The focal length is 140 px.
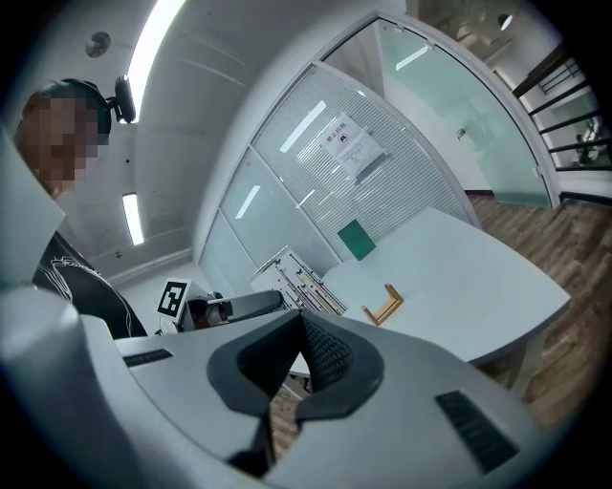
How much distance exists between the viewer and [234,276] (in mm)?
2478

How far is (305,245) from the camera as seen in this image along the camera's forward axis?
1.513 meters

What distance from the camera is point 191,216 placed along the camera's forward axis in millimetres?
2834

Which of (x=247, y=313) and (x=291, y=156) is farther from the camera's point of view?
(x=291, y=156)

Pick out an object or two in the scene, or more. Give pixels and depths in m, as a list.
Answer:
- holder [384, 307]: 0.350 m
- card [296, 282]: 0.212 m

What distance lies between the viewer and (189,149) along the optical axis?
1.987 meters

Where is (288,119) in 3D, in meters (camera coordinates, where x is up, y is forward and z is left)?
(1.214, 1.188, 0.157)

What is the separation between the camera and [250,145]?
147.9cm

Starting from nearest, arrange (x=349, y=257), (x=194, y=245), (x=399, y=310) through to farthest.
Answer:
(x=399, y=310) → (x=349, y=257) → (x=194, y=245)

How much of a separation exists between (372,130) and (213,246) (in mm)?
3049

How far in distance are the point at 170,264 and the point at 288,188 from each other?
3.979m

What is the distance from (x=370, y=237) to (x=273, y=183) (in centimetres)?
112.0

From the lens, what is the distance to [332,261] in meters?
1.405

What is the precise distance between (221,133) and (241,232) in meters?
1.562

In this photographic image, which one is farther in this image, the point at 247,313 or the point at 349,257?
the point at 349,257

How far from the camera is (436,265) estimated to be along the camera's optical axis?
0.343 metres

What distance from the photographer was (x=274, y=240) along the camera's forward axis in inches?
67.47

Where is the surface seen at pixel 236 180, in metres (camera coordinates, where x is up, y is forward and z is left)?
(0.829, 1.768, 0.913)
